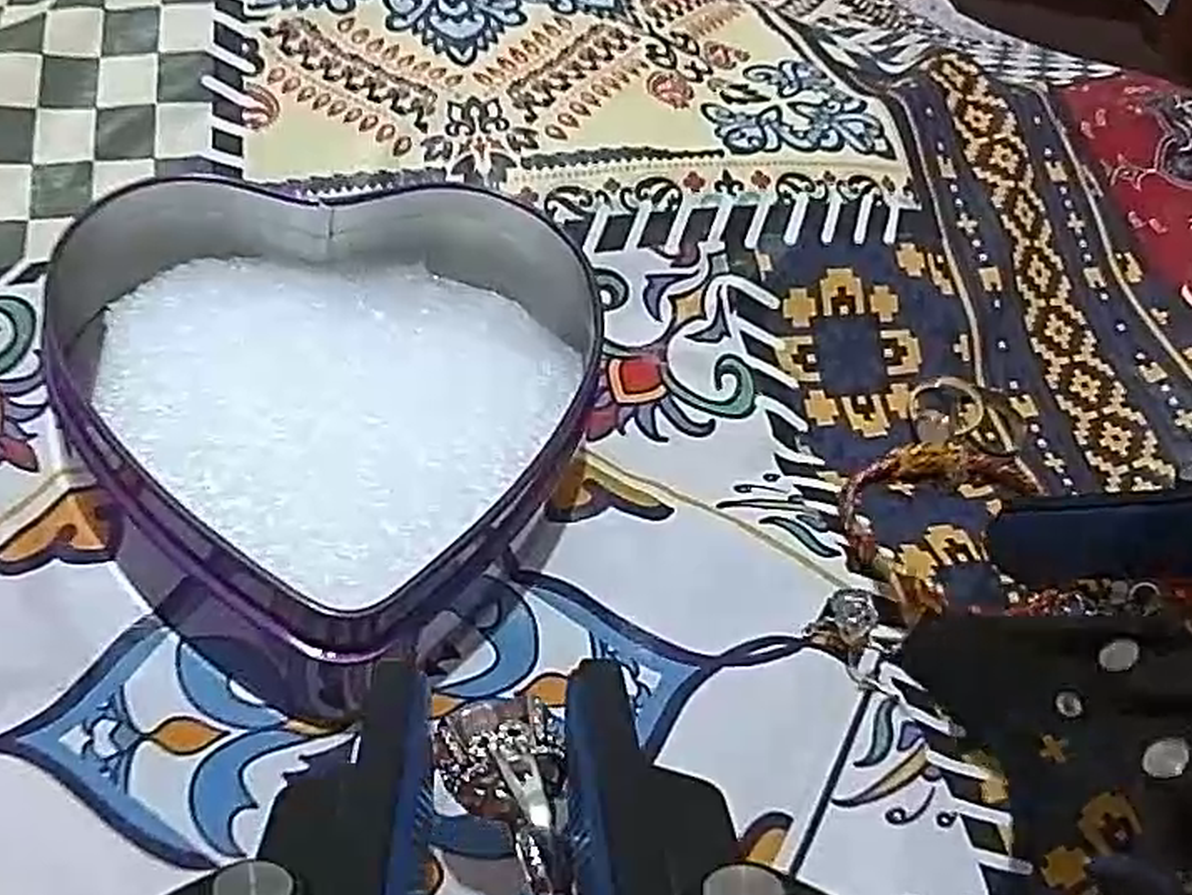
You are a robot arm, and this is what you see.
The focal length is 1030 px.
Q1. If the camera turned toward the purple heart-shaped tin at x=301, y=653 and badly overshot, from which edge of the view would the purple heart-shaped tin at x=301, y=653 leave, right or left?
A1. right

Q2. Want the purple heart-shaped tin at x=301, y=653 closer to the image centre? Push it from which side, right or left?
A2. left

